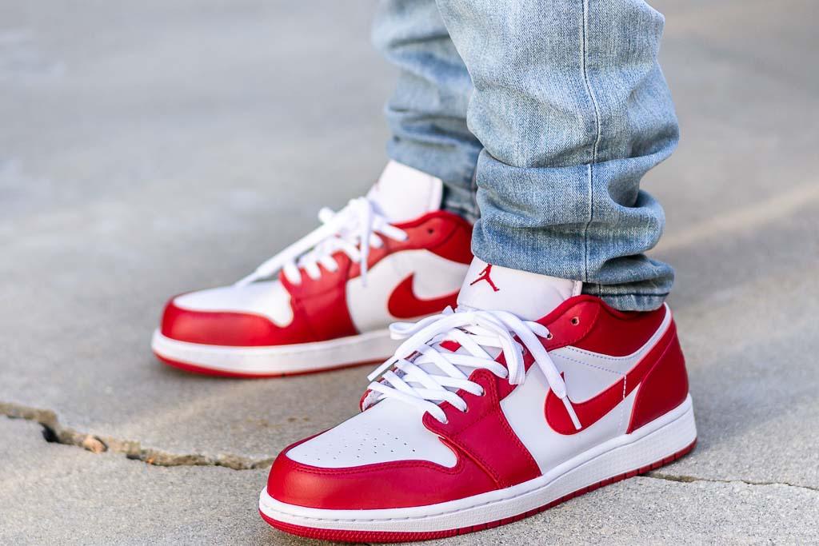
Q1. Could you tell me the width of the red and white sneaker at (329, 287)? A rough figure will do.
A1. Approximately 4 inches.

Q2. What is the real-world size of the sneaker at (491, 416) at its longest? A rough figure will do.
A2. It's 11 inches long.

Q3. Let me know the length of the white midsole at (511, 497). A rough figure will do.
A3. It's about 11 inches long.

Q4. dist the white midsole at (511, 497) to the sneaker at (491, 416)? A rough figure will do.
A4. Roughly 2 inches in a straight line.

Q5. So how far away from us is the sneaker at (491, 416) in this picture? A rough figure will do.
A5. I'd say 36 inches.

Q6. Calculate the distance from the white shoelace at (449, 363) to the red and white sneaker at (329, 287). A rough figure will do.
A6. Best guess: 9 inches.

